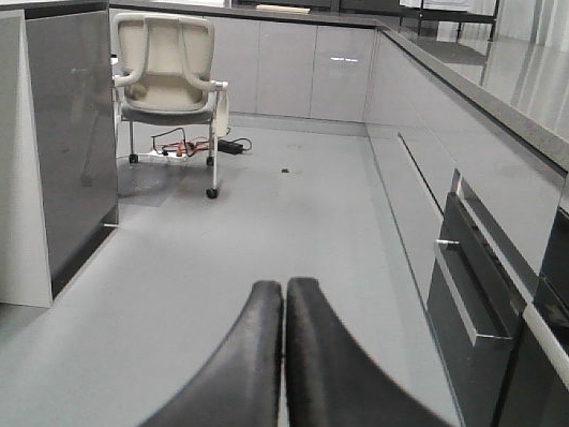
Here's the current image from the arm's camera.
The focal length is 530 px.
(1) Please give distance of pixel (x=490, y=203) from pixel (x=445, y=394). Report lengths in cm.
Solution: Roughly 59.8 centimeters
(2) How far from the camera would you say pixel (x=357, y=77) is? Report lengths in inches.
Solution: Roughly 145.9 inches
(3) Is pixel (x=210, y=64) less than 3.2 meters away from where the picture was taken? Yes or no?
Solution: Yes
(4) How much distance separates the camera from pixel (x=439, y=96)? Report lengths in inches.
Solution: Roughly 64.4 inches
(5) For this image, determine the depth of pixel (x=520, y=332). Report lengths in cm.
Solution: Roughly 95.2 centimeters
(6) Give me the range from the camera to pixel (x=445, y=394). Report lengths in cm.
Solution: Roughly 145.3 centimeters
